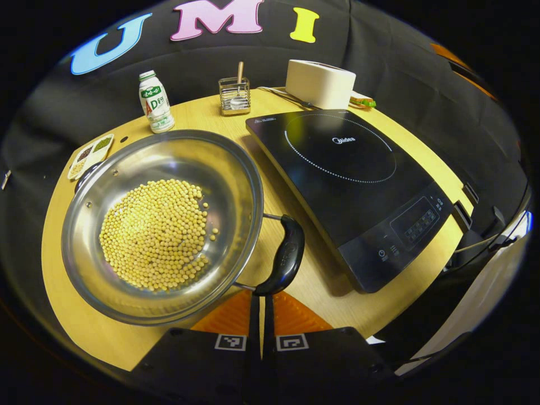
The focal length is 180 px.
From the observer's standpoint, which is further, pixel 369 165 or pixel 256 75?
pixel 256 75

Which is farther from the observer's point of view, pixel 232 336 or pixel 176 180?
pixel 176 180

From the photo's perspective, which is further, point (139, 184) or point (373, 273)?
point (139, 184)

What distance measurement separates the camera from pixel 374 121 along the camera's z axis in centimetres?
43.3

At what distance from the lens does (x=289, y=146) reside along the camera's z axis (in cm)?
25.3

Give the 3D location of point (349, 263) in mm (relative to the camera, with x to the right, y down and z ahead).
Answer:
(78, 67, 154)

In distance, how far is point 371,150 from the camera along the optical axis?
0.849ft

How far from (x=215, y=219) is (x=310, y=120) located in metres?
0.264

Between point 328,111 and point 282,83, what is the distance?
409mm

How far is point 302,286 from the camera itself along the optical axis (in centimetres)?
18.4

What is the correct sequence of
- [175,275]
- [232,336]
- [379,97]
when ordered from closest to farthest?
[232,336] → [175,275] → [379,97]

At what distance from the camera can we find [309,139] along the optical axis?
26.5cm

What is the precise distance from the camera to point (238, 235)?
0.183 meters

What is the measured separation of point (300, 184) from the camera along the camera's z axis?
0.690 ft

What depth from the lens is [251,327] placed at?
0.077 metres

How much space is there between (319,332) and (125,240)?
0.826ft

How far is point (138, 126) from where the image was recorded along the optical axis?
0.406 m

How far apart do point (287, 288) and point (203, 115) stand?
1.671 feet

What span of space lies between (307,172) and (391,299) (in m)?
0.229

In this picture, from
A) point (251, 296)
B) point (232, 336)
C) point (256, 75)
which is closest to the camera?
point (232, 336)

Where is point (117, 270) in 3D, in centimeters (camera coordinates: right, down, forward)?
(-19.4, 9.9, 15.3)

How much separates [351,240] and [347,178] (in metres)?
0.095

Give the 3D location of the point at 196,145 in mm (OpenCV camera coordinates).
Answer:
(-104, -92, 229)
